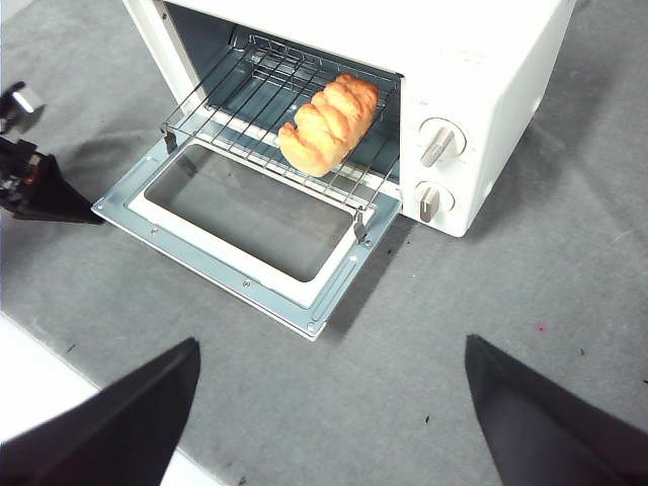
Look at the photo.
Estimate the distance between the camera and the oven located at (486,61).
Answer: Depth: 30.5 centimetres.
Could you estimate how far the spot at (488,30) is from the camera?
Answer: The camera is 32.0 centimetres from the spot at (488,30).
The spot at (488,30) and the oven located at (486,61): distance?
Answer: Best guess: 3.2 centimetres.
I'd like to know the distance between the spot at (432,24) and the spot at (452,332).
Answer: ~26.1 centimetres
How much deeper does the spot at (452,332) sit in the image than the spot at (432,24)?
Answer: The spot at (452,332) is farther by 9.3 centimetres.
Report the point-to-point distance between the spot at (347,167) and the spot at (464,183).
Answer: About 13.6 centimetres.
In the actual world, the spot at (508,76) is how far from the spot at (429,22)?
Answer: That's roughly 7.5 centimetres.
